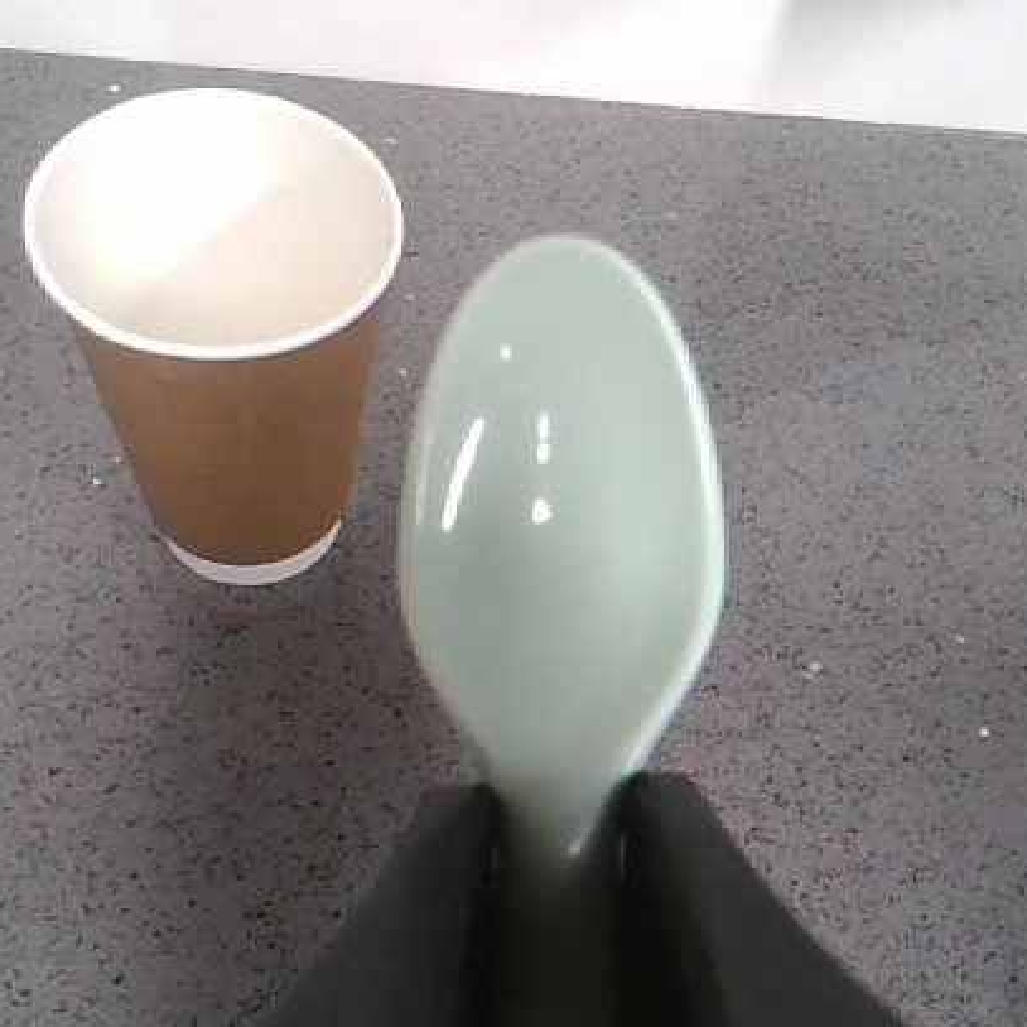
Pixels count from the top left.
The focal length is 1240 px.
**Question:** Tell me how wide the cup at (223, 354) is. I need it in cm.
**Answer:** 8.4 cm.

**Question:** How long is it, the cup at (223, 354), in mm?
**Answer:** 125 mm.

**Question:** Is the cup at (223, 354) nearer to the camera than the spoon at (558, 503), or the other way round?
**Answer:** The spoon.

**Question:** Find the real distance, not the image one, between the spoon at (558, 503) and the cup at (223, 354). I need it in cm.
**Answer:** 17.9 cm.

